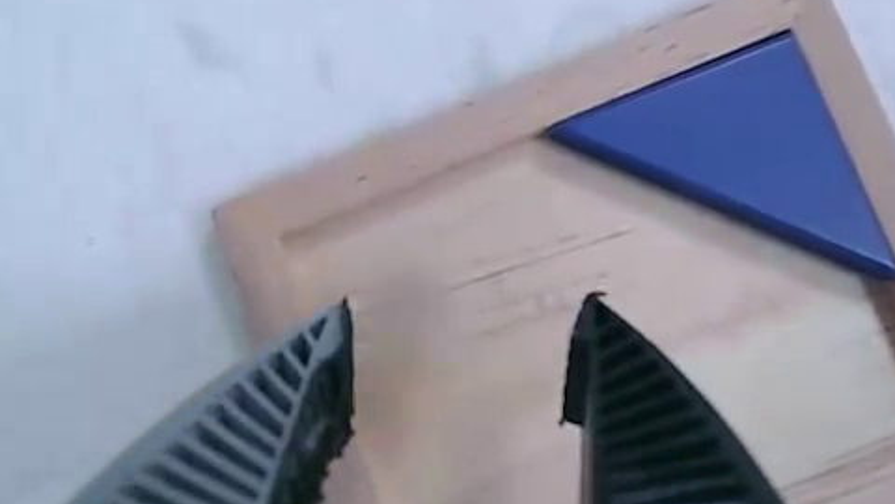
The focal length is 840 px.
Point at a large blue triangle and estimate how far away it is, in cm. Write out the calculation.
Pixel: (735, 131)
Edges: (720, 209), (793, 38)
Size in the image = sqrt((793 - 720)**2 + (209 - 38)**2) = 186 px
True size ~ 3.4 cm
Distance = focal length * true size / size in the image = 840 * 3.4 / 186 = 15.4 cm
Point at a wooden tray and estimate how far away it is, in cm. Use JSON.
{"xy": [463, 230], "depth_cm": 15.7}
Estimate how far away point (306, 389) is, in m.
0.104
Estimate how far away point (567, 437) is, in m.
0.152
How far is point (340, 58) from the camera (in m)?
0.162
